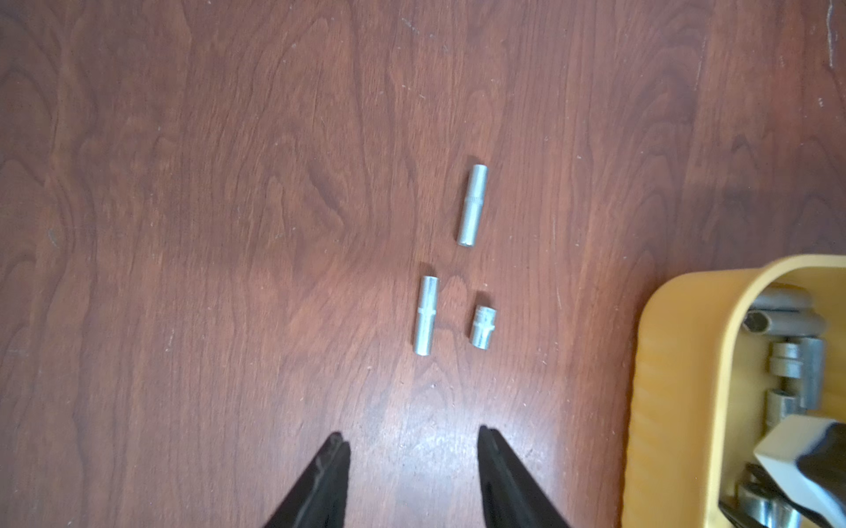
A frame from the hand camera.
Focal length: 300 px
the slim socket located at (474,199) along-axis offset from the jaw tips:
12.2 centimetres
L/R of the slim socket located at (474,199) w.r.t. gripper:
Right
